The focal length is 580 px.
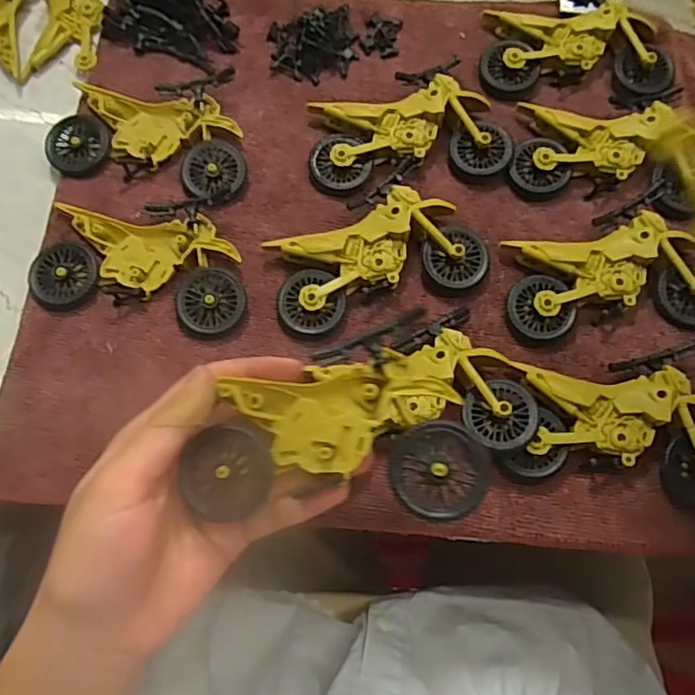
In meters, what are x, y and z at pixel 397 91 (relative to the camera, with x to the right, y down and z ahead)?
(0.031, -0.159, 0.364)

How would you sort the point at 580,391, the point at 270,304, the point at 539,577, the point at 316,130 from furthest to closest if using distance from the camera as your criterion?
the point at 539,577
the point at 316,130
the point at 270,304
the point at 580,391

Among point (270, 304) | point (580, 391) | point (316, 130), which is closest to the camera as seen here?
point (580, 391)

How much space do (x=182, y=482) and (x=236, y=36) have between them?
289 mm

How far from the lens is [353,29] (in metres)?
0.37

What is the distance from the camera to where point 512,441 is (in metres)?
0.28

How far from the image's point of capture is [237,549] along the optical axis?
0.819 feet

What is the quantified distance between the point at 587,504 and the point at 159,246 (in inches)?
10.39

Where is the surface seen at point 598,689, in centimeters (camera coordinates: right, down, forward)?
(16.5, 22.5, 38.5)

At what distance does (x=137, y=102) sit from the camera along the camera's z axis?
0.35 metres

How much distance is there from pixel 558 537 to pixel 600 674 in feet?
0.57

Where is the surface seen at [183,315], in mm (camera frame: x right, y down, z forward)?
(-88, -17, 314)

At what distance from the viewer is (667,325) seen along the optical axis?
1.054 ft

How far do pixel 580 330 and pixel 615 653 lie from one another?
0.809 ft

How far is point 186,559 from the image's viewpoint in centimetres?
23.7

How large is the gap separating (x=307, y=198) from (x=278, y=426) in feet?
0.53

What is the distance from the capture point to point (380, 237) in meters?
0.32

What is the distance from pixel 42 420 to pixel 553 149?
319 millimetres

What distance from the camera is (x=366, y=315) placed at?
1.049 ft

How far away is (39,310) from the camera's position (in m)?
0.32

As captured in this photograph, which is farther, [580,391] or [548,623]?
[548,623]

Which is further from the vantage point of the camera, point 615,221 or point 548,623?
point 548,623
